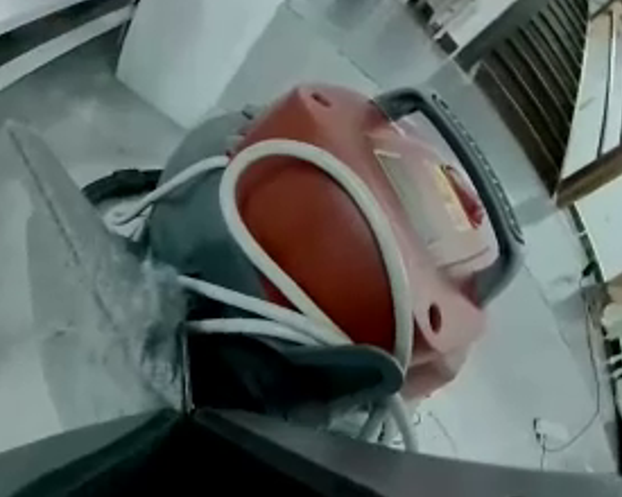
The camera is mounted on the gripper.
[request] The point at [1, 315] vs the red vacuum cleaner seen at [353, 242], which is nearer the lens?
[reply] The closer one is the red vacuum cleaner seen at [353, 242].
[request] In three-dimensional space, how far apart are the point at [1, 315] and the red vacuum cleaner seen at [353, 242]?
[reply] Roughly 425 mm.
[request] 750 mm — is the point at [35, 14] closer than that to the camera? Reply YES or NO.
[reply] YES
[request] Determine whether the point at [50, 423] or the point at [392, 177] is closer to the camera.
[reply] The point at [392, 177] is closer.
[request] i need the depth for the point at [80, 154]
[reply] Looks like 473 mm.
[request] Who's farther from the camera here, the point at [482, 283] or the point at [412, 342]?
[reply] It's the point at [482, 283].
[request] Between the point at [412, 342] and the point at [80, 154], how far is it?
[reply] That's roughly 568 mm.
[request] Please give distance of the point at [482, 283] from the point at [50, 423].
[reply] About 448 mm.
